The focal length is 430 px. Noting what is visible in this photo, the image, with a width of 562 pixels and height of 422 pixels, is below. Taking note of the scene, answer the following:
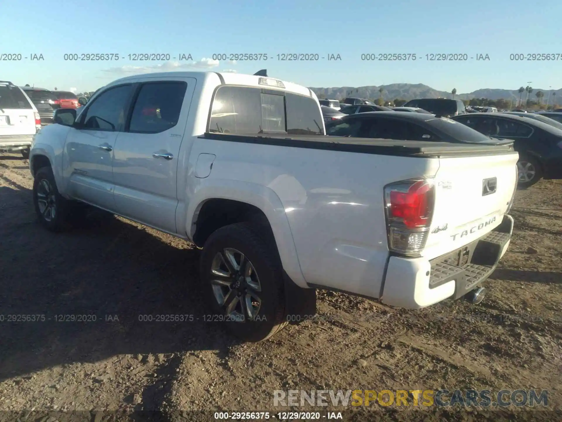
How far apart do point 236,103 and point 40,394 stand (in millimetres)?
2663

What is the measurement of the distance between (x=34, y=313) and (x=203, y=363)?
1.66 metres

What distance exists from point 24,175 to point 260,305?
8.58m

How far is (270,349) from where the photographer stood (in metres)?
3.19

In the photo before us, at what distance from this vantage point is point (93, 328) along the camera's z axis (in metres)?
3.40

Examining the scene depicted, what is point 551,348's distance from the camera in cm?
323

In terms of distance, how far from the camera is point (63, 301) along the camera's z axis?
3.83 m

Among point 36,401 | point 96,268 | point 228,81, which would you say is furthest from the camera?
point 96,268

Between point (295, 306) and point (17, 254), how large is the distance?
3.59 m

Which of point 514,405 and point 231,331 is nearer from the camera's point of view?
point 514,405

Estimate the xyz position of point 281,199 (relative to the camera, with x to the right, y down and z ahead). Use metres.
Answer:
(0.00, -0.07, 2.80)

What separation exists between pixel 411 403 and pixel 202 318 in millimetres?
1782

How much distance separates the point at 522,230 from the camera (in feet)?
20.3

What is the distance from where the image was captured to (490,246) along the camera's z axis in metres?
3.14

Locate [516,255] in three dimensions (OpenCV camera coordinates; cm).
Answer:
(279, 53, 514)

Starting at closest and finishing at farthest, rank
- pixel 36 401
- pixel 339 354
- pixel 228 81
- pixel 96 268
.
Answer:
1. pixel 36 401
2. pixel 339 354
3. pixel 228 81
4. pixel 96 268

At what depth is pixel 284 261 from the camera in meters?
2.83

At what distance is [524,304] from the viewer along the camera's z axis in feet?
12.8

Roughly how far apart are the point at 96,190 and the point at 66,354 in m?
2.05

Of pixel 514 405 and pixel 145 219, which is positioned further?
pixel 145 219

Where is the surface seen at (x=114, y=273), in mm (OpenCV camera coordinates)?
(-1711, 644, 4457)

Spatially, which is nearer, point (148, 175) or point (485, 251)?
point (485, 251)

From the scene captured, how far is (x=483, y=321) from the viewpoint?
142 inches
